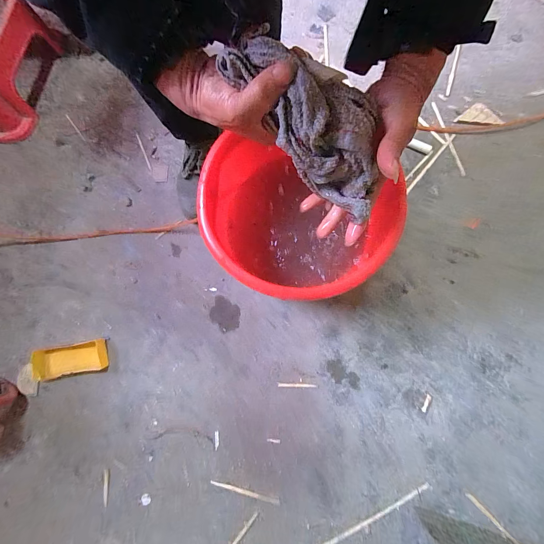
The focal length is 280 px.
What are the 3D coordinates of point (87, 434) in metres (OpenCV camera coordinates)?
(-0.397, 0.349, 0.606)

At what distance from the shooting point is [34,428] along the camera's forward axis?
61.0 centimetres

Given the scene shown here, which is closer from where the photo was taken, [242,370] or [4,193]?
[242,370]

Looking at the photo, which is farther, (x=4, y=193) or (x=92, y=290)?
(x=4, y=193)

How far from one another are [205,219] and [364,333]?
442 millimetres

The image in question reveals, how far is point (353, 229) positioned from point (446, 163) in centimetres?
58.8

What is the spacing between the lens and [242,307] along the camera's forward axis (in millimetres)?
661

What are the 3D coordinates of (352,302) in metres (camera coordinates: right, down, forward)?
(0.189, 0.071, 0.658)

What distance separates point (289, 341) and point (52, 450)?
1.820ft

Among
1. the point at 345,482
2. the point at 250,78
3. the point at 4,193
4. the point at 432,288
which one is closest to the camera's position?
the point at 250,78

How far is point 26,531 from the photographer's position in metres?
0.57

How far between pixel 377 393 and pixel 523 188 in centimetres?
65.5

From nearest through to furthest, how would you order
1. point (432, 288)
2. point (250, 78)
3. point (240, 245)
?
point (250, 78) → point (240, 245) → point (432, 288)

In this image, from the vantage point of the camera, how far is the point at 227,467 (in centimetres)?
58.5

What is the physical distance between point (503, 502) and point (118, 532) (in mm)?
780

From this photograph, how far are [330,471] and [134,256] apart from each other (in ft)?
2.15

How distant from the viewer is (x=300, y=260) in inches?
19.35

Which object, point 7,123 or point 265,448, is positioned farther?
point 7,123

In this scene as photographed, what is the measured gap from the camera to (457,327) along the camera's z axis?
0.64 metres

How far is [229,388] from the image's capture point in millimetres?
620

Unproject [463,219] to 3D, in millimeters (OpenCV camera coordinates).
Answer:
(473, -130, 697)

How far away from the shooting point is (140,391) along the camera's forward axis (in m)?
0.63

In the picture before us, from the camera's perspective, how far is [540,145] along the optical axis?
751 millimetres
